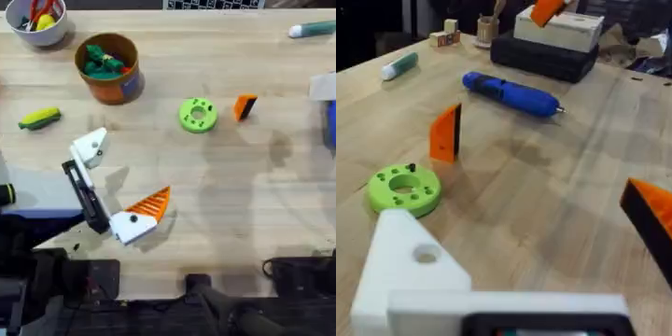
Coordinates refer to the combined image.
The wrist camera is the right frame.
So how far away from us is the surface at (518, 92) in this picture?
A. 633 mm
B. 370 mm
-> A. 633 mm
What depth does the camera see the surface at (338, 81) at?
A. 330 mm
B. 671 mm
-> B. 671 mm
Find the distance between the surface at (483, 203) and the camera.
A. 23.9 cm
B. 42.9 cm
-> B. 42.9 cm
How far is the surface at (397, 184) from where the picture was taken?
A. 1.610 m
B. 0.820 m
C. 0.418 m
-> C. 0.418 m
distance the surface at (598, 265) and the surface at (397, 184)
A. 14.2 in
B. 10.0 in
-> B. 10.0 in
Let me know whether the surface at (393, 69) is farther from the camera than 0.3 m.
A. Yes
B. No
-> A. Yes
